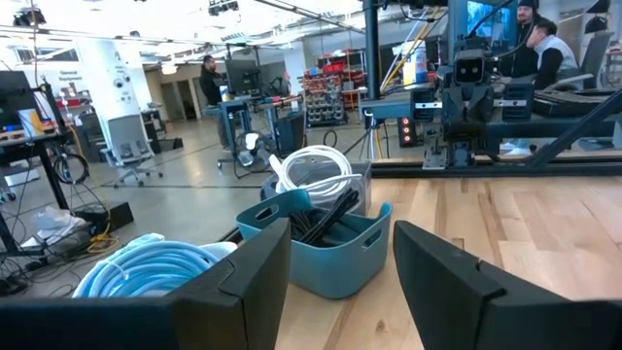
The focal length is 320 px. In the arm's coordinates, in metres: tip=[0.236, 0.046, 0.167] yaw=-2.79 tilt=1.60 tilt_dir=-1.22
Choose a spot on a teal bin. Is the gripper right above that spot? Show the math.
Teal bin: pixel (333, 270)
Where the gripper would land: below the picture
Gap right in the picture ≈ -0.014 m
Gap up in the picture ≈ 0.182 m
Picture right, in the arm's axes = (cos(yaw), sin(yaw)) = (cos(-2.79), sin(-2.79)) = (-0.939, -0.344)
Picture up, in the arm's axes = (-sin(yaw), cos(yaw)) = (0.344, -0.939)
Move = gap right × picture right + gap up × picture up = -0.014 × (-0.939, -0.344) + 0.182 × (0.344, -0.939) = (0.076, -0.166) m
Target = tip + move = (0.236, 0.046) + (0.076, -0.166) = (0.312, -0.120) m
Distance to move = √(0.076² + (-0.166)²) = 0.183 m
Lined up (within 0.02 m)? 0.183 ≥ 0.02, so no
